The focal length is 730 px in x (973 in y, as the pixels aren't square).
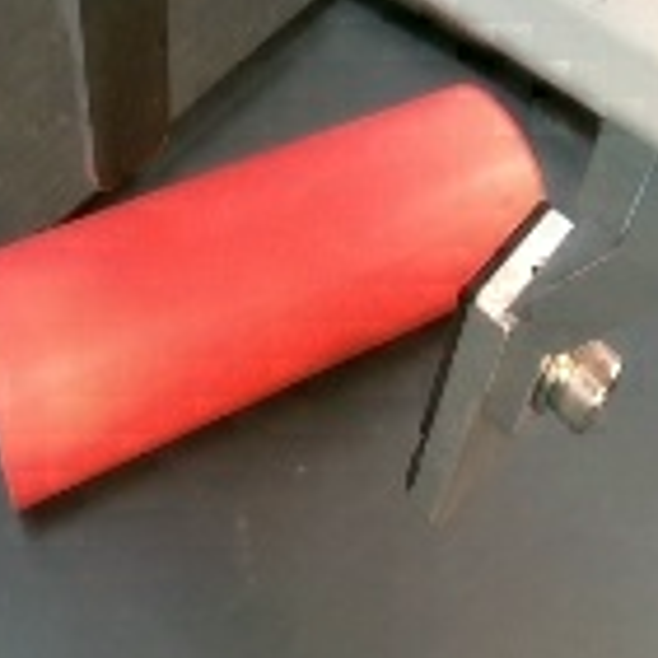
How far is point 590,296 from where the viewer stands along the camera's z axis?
104mm

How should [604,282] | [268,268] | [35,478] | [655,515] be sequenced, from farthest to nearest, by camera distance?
1. [655,515]
2. [268,268]
3. [35,478]
4. [604,282]

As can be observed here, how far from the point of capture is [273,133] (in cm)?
26.0

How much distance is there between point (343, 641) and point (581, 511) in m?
0.070

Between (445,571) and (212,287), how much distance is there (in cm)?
7.6

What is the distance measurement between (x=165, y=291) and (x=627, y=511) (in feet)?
0.409

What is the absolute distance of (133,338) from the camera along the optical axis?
15.8 centimetres

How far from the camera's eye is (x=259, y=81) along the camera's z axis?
275 mm

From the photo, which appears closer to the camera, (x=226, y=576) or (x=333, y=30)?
(x=226, y=576)

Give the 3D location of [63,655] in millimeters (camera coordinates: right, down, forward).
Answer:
(-59, 54, 151)

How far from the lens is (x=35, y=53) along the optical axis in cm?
20.9

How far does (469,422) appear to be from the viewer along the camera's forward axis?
12.2 cm

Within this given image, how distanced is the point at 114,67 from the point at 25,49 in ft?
0.236

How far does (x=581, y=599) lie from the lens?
18.0 cm

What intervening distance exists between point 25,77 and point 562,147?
0.182 meters

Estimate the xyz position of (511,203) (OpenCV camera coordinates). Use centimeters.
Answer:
(4.7, -2.4, 20.7)

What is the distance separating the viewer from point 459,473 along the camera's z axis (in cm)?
12.9

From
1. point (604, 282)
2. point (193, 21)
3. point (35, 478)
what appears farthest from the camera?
point (193, 21)

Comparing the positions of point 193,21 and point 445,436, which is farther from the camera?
point 193,21

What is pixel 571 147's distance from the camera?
0.913 feet

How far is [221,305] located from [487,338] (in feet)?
0.239

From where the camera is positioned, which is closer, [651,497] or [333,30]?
[651,497]

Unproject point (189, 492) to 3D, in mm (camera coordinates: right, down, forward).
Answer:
(-35, 31, 179)
